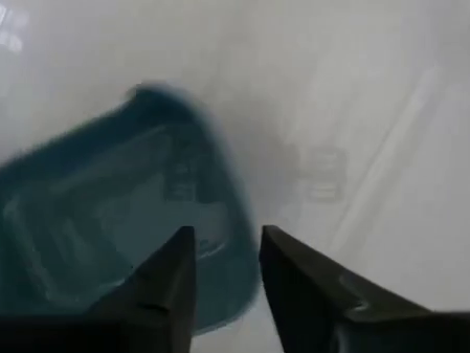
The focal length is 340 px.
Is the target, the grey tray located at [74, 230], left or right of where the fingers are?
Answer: left
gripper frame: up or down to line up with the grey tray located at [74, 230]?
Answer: down
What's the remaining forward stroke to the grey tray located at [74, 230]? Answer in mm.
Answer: 92 mm
